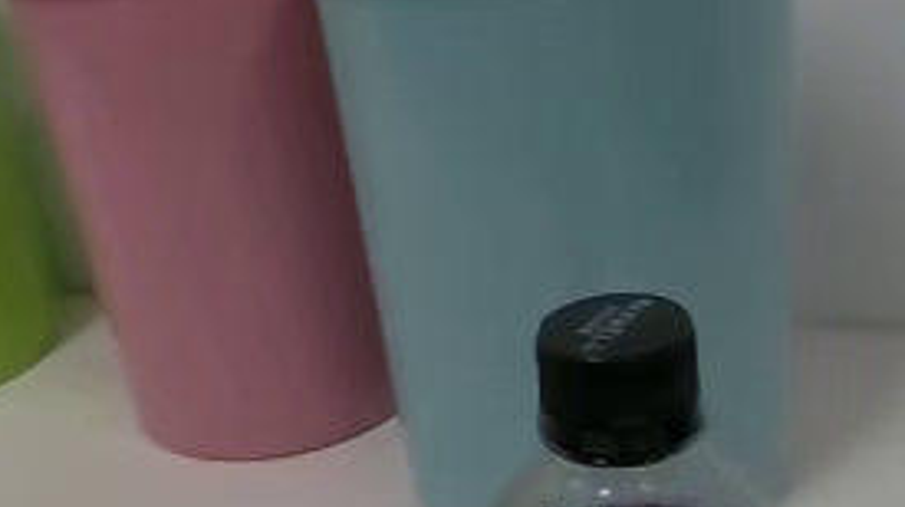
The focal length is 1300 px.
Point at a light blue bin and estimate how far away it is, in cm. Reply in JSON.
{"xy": [521, 103], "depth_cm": 39.1}
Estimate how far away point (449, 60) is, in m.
0.391
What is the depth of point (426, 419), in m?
0.484
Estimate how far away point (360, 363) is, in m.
0.582
